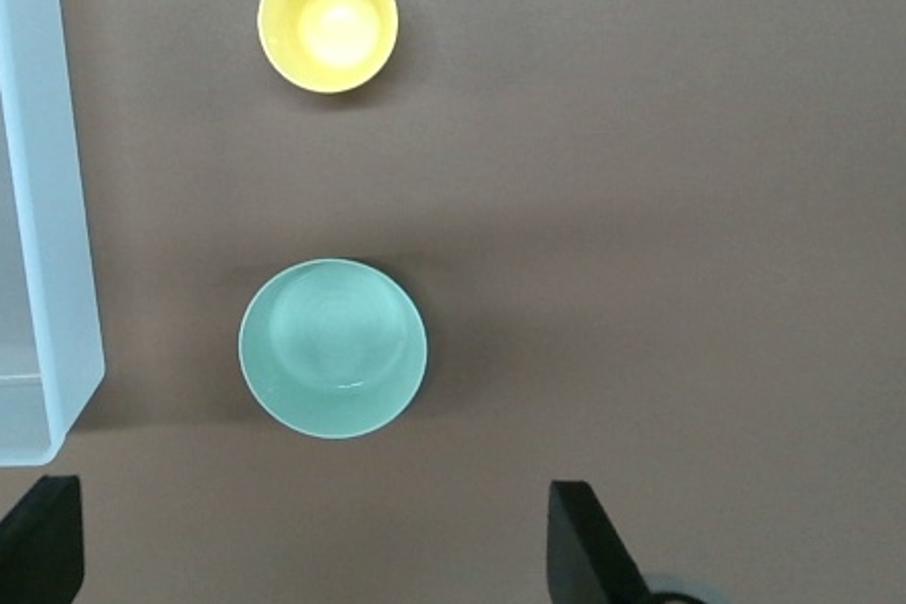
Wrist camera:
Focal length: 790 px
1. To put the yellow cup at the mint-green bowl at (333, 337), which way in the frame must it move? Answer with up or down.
down
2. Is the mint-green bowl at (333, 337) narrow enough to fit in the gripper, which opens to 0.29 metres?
yes
